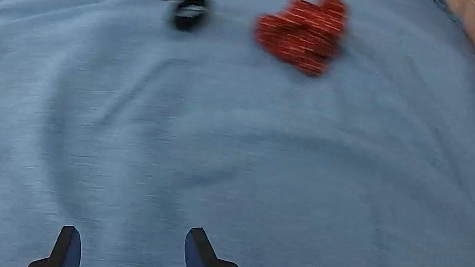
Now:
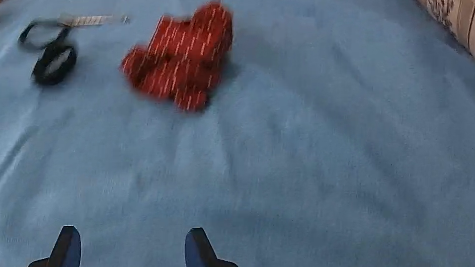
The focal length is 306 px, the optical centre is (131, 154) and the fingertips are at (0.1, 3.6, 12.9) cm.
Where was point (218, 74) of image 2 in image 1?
[335, 51]
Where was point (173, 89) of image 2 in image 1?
[301, 54]
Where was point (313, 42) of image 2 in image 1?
[395, 49]
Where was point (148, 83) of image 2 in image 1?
[278, 45]
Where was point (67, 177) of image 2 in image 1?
[205, 106]
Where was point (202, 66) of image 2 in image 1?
[327, 41]
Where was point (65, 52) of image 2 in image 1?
[197, 4]
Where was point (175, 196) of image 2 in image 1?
[301, 134]
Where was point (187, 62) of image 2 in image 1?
[316, 36]
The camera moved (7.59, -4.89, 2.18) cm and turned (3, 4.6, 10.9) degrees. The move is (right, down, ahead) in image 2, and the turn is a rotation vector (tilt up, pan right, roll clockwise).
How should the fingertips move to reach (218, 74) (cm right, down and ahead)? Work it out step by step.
Match in image 1: (335, 51)
Lens distortion: too large to triangulate
Estimated depth ≈ 19.9 cm
Right of the camera ≈ 5.9 cm
Down from the camera ≈ -5.5 cm
Offset = (right, down, depth) - fingertips = (5.9, -5.5, 19.9) - (0.1, 3.6, 12.9) = (5.8, -9.1, 7.0) cm
Between the fingers? no
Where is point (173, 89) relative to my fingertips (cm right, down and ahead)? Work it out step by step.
Match in image 1: (301, 54)
Lens distortion: too large to triangulate
Estimated depth ≈ 20.6 cm
Right of the camera = (x - centre x) × depth / focal length = (173 - 131) × 20.6 / 306 = 2.8 cm
Down from the camera = (y - centre y) × depth / focal length = (89 - 154) × 20.6 / 306 = -4.4 cm
Offset = (right, down, depth) - fingertips = (2.8, -4.4, 20.6) - (0.1, 3.6, 12.9) = (2.7, -8.0, 7.7) cm
Between the fingers? no
